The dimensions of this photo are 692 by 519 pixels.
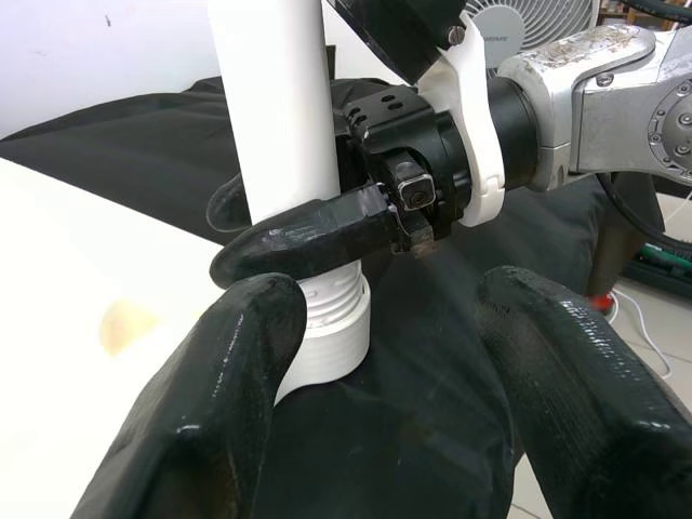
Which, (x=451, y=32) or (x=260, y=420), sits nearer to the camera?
(x=260, y=420)

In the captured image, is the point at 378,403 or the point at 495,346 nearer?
the point at 495,346

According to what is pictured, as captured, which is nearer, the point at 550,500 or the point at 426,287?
the point at 550,500

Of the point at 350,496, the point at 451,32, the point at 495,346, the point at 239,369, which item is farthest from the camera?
the point at 350,496

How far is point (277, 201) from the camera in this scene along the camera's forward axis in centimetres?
16.3

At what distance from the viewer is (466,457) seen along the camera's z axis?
0.20 metres

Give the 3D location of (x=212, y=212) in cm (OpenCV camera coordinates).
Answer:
(-6.2, -2.1, 20.0)

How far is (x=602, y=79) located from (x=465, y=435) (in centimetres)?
16.2

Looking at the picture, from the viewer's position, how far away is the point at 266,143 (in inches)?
6.02

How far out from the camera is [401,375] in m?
0.24

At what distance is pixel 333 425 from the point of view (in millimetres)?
221

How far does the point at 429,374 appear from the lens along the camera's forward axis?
23.8 centimetres

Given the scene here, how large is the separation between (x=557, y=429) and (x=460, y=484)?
14.8cm

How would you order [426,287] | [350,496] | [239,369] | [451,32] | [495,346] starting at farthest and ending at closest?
[426,287], [350,496], [451,32], [495,346], [239,369]

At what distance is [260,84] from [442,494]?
0.18m

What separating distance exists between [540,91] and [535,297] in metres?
0.12

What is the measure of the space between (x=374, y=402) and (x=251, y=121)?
5.90 inches

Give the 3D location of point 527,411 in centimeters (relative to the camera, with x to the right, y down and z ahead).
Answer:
(3.0, 2.6, 7.6)

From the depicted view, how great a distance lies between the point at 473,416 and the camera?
8.60 inches

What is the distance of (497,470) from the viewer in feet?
0.65

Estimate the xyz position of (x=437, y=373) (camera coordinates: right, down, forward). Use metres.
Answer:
(0.046, 0.061, 0.238)

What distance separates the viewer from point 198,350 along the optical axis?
6.6 cm

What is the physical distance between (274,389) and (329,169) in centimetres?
9.8
